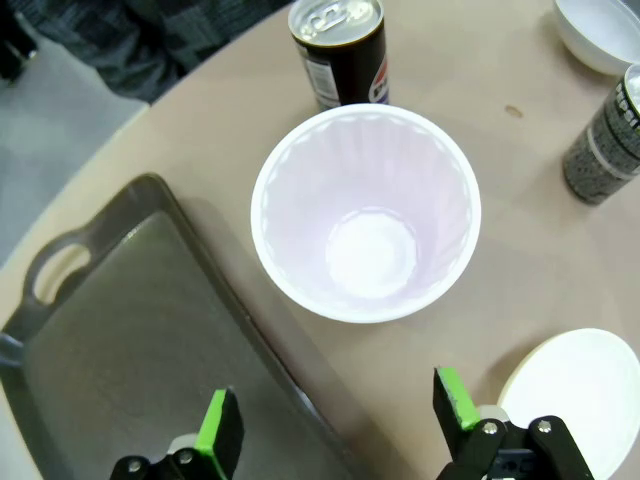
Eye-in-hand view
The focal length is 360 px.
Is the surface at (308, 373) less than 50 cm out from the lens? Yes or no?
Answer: yes
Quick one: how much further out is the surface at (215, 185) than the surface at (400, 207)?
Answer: Approximately 3.8 cm.
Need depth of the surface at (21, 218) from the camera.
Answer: I'd estimate 124.7 cm.
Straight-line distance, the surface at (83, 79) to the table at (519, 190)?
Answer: Close to 186.6 cm.
